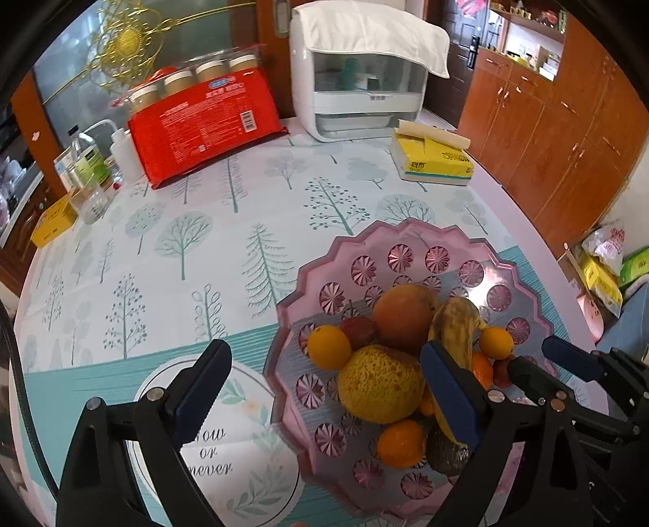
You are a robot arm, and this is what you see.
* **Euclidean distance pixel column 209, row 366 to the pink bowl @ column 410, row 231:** 9 inches
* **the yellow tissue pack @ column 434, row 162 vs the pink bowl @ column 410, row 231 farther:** the yellow tissue pack
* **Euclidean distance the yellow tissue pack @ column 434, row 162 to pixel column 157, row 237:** 18 inches
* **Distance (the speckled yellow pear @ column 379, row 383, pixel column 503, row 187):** 80 inches
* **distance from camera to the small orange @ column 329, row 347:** 7 inches
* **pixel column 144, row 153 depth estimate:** 13 inches
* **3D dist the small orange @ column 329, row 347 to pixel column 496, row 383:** 7 inches
